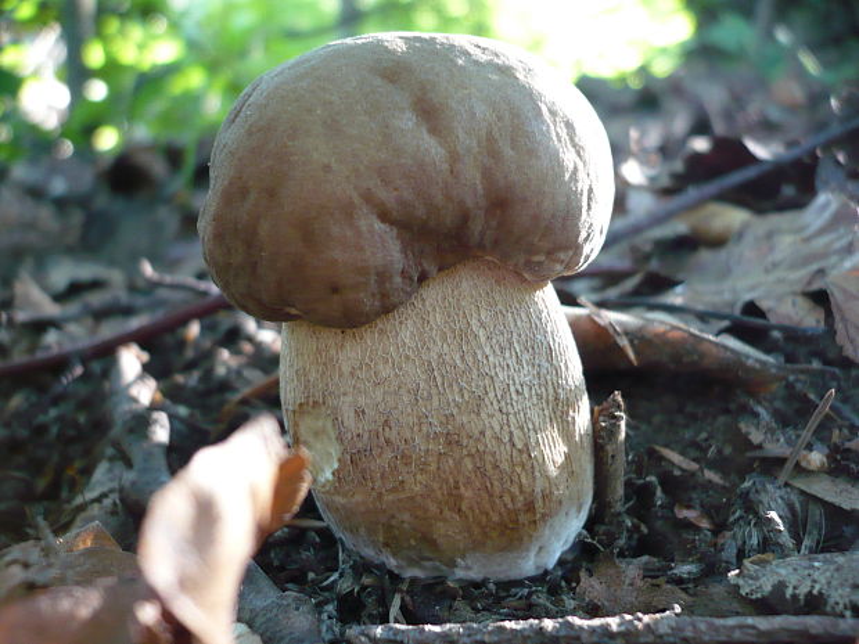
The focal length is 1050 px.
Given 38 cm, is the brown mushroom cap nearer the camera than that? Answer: Yep.
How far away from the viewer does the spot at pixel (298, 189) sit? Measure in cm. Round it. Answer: 19
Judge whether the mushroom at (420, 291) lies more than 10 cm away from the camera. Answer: Yep.
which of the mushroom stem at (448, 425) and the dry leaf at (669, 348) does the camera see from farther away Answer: dry leaf
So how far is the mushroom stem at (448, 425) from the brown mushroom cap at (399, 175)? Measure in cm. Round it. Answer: 5
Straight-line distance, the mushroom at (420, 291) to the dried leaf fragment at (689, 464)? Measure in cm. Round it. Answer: 8
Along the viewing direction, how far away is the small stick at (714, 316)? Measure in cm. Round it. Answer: 27
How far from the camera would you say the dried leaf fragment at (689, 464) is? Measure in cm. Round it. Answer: 24
